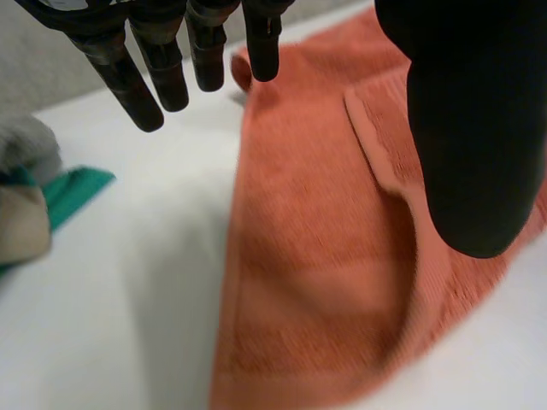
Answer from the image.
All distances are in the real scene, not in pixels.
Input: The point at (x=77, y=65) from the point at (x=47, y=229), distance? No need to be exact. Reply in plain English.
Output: The Euclidean distance from the point at (x=77, y=65) to the point at (x=47, y=229) measures 416 millimeters.
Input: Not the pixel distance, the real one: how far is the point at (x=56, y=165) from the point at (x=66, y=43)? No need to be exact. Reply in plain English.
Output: distance from the point at (x=56, y=165) to the point at (x=66, y=43) is roughly 307 millimeters
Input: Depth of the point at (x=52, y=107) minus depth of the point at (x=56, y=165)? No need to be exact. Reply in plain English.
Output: The point at (x=52, y=107) is more remote from the camera than the point at (x=56, y=165) by 214 millimeters.
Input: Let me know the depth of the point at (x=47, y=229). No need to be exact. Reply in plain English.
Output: As far as I can tell, the point at (x=47, y=229) is 267 millimeters from the camera.
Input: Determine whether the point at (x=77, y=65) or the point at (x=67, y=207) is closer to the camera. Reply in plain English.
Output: Of the point at (x=77, y=65) and the point at (x=67, y=207), nearest the camera position is the point at (x=67, y=207).
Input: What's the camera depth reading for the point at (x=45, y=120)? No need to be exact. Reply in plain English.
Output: Relative to the camera, the point at (x=45, y=120) sits at a depth of 537 millimeters.
